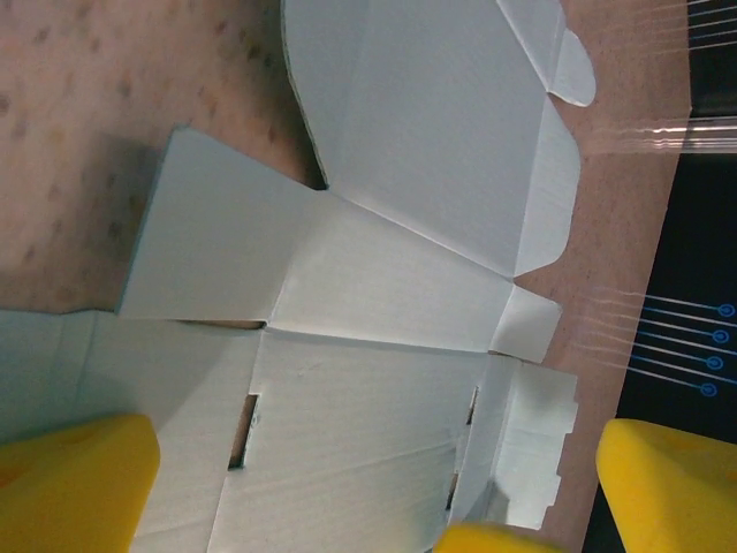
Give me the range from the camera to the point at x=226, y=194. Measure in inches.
4.0 in.
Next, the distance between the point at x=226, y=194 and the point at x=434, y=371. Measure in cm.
That's roughly 12.6 cm.
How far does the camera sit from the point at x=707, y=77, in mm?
It's roughly 579 mm from the lens.
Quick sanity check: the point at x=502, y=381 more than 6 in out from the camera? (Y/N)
Y
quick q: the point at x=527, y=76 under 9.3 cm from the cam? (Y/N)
N
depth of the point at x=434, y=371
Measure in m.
That's 0.193 m.
